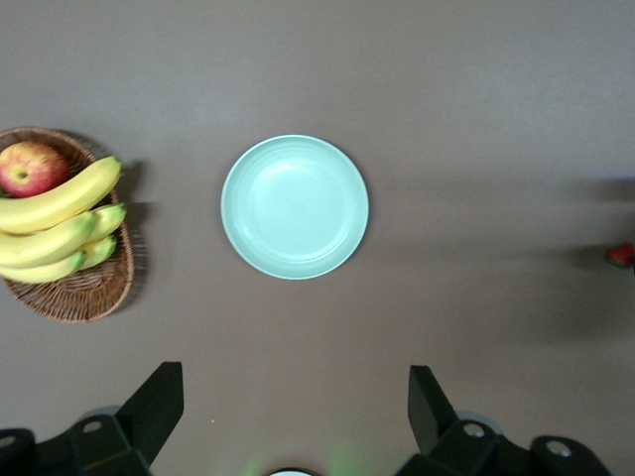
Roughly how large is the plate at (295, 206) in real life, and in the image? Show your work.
Physical size ≈ 20.2 cm
Edges: (220, 207), (369, 207)
Size in the image = 369 − 220 = 149 px
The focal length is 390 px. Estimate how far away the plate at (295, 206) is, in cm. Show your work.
Depth = focal length × physical size / size in the image = 390 × 20.2 / 149 = 52.9 cm
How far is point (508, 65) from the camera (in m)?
0.490
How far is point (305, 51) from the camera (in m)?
0.492
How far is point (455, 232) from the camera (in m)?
0.549
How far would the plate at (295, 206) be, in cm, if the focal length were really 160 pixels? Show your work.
Depth = focal length × physical size / size in the image = 160 × 20.2 / 149 = 21.7 cm
